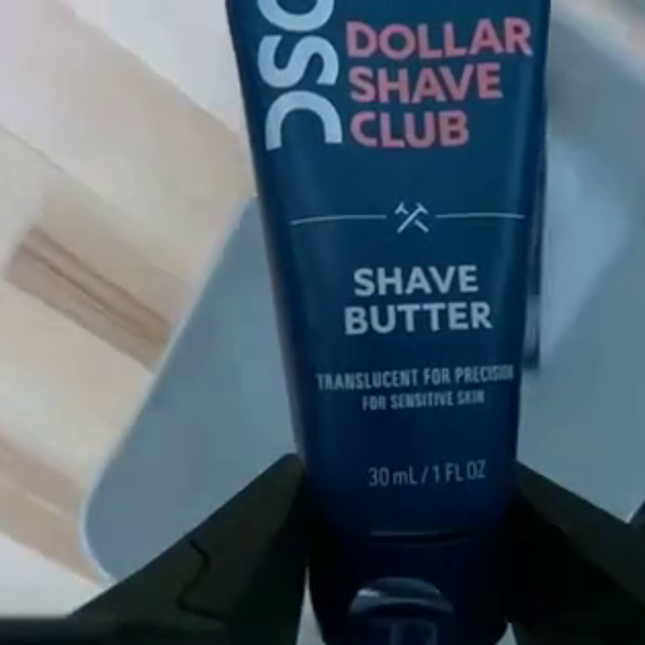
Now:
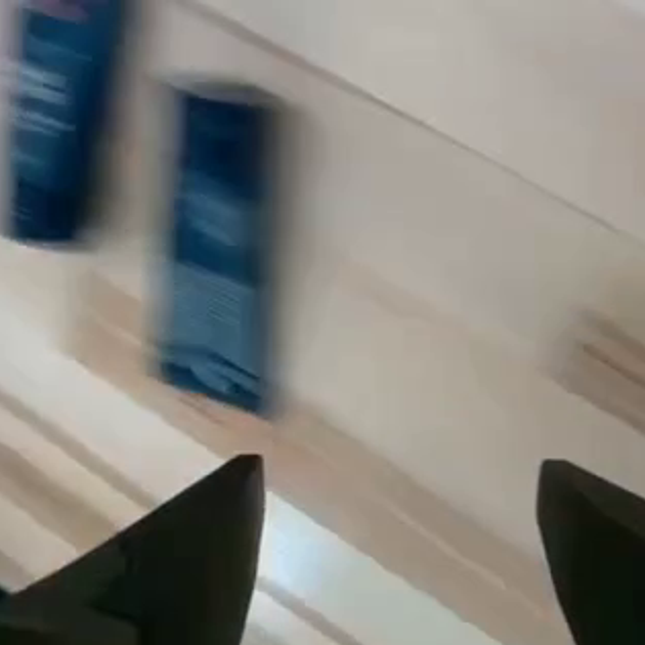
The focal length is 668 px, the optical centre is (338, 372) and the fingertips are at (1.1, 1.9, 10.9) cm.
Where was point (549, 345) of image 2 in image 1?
[8, 256]
